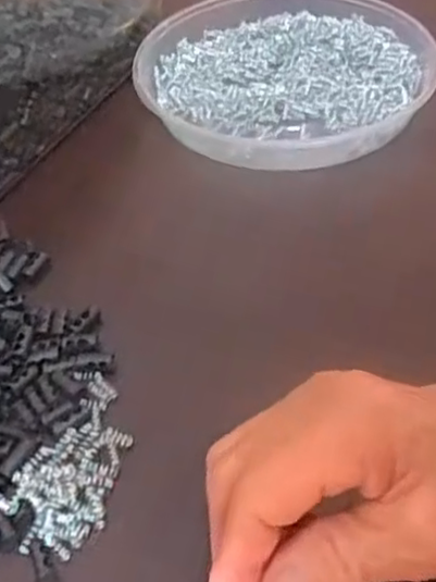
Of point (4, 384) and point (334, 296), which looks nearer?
point (4, 384)

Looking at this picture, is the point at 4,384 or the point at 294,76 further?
the point at 294,76

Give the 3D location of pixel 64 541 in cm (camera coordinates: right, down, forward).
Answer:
(-6.3, 10.1, 32.6)

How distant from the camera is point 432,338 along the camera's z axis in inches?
20.14

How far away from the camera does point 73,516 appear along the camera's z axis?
33.0 cm

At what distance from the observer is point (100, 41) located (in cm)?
51.9

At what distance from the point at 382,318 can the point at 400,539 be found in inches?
12.36

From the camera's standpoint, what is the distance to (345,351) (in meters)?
0.523

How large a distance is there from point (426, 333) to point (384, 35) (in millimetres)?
246

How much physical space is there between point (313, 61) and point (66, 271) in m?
0.260

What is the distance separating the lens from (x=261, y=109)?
1.684ft

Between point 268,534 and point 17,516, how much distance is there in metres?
0.145

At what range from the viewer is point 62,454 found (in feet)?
1.152

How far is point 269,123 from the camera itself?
1.661ft

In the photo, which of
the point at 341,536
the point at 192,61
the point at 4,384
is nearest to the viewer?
the point at 341,536

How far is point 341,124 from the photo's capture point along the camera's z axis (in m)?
0.490

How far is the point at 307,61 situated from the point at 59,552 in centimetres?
39.9

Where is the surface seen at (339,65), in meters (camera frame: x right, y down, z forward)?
(0.101, -0.186, 0.539)

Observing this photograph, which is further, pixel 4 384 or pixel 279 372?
pixel 279 372

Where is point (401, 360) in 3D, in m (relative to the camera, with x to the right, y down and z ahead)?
(0.137, 0.049, 0.520)

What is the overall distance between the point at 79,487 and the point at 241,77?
0.343 m

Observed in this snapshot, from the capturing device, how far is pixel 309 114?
50.8cm

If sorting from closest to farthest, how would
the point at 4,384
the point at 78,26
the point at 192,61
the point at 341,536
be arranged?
the point at 341,536
the point at 4,384
the point at 78,26
the point at 192,61
